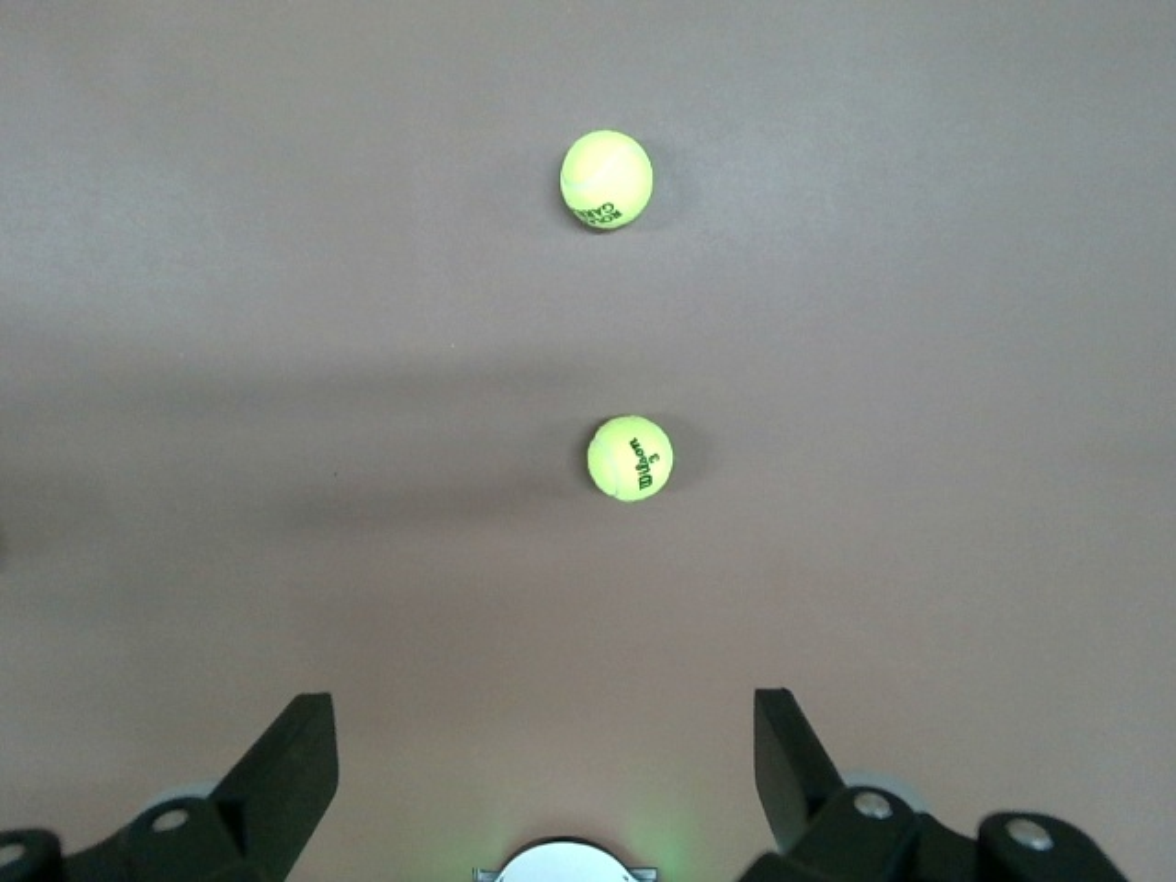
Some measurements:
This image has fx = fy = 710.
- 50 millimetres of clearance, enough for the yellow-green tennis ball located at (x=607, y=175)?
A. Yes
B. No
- B.
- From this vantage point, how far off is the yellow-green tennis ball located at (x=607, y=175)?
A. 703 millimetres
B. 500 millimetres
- B.
